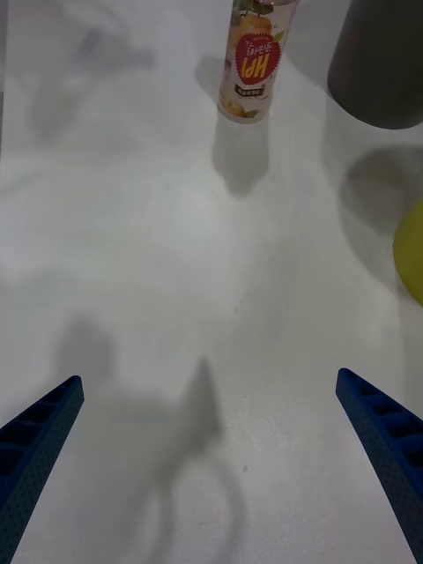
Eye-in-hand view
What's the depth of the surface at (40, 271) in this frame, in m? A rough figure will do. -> 0.32 meters.
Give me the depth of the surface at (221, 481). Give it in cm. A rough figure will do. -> 28 centimeters.
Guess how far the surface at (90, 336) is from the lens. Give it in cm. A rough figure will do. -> 31 centimeters.
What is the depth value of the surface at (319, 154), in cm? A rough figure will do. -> 43 centimeters.
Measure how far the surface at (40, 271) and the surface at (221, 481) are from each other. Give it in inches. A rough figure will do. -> 10 inches.
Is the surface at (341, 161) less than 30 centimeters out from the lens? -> No.
